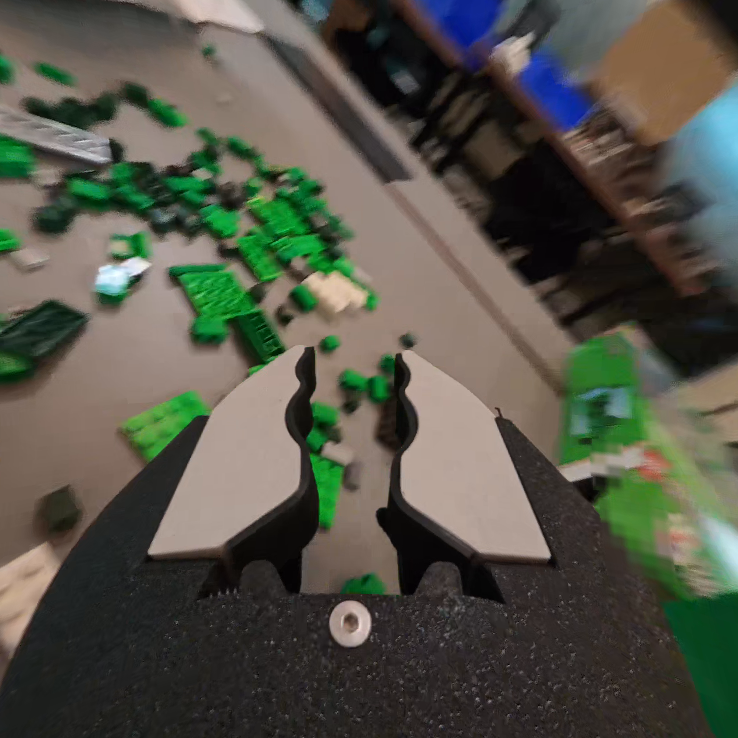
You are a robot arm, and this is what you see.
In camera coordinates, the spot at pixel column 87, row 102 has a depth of 0.2 m.
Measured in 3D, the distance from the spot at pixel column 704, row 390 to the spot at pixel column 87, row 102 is 4.5 m.
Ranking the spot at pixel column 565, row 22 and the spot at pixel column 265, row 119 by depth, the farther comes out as the spot at pixel column 565, row 22.
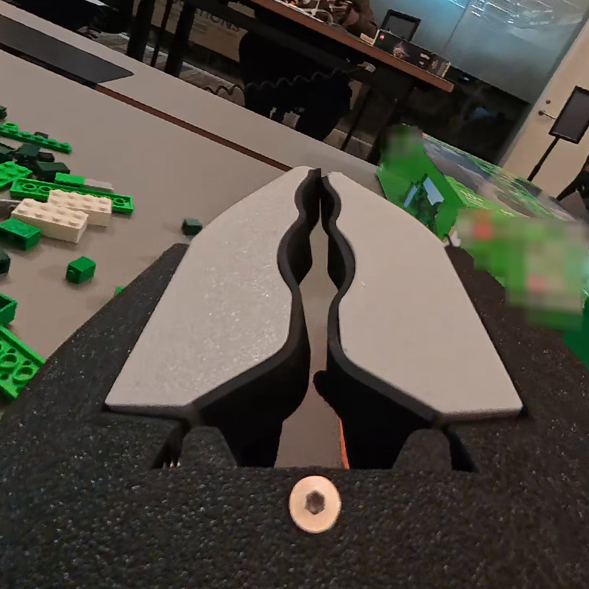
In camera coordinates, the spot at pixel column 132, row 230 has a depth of 0.3 m.
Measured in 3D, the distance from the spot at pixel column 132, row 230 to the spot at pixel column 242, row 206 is 0.2 m.
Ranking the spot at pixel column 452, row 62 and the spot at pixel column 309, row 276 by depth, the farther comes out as the spot at pixel column 452, row 62.
